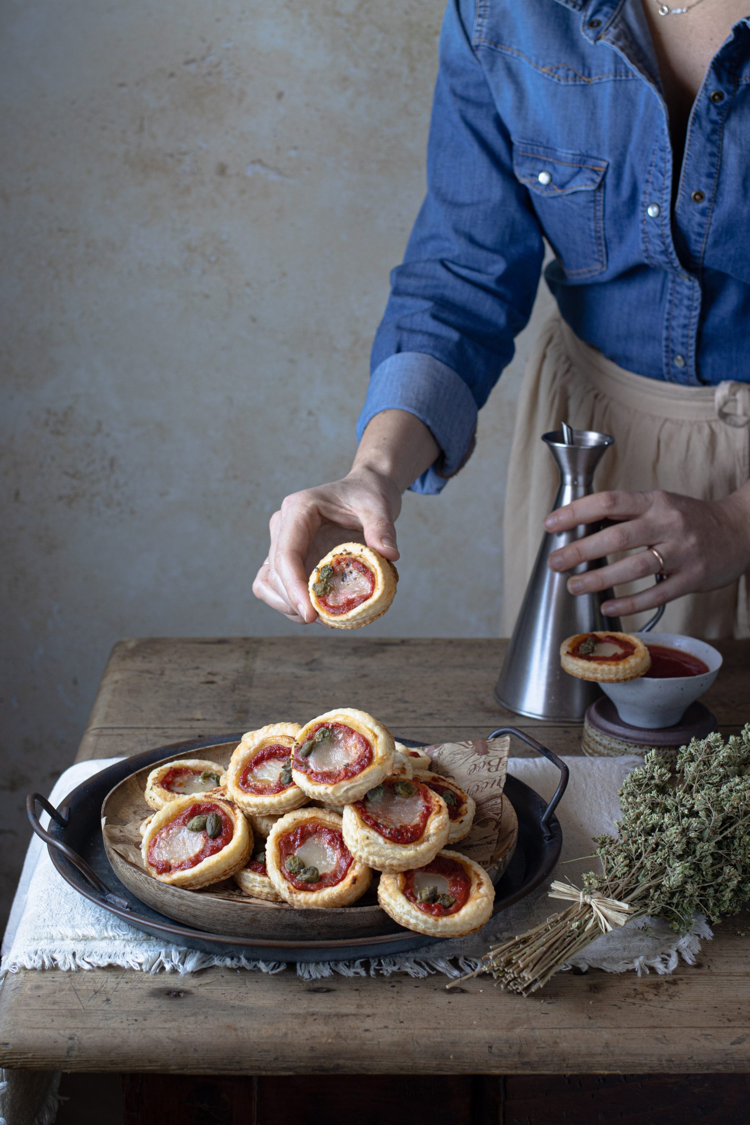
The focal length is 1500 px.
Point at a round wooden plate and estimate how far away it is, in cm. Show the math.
Position in the image: (226, 894)
Opposite edges: (108, 854), (496, 881)
Apparent size = sqrt((496 - 108)**2 + (881 - 854)**2) = 389 px
True size ~ 23.6 cm
Depth = focal length * true size / apparent size = 1500 * 23.6 / 389 = 91.0 cm
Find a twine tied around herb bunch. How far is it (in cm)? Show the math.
Position in the image: (596, 903)
Opposite edges: (551, 886), (628, 920)
Apparent size = sqrt((628 - 551)**2 + (920 - 886)**2) = 84 px
True size ~ 5.2 cm
Depth = focal length * true size / apparent size = 1500 * 5.2 / 84 = 92.9 cm
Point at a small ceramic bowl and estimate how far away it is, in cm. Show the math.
Position in the image: (664, 692)
Opposite edges: (621, 718), (714, 648)
Apparent size = sqrt((714 - 621)**2 + (718 - 648)**2) = 116 px
True size ~ 8.7 cm
Depth = focal length * true size / apparent size = 1500 * 8.7 / 116 = 112.5 cm
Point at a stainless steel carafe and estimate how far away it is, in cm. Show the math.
Position in the image: (553, 600)
Opposite edges: (540, 717), (582, 431)
Apparent size = sqrt((582 - 540)**2 + (717 - 431)**2) = 289 px
True size ~ 23.4 cm
Depth = focal length * true size / apparent size = 1500 * 23.4 / 289 = 121.5 cm
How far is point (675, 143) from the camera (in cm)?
129.2
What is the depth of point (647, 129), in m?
1.270
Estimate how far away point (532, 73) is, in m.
1.304
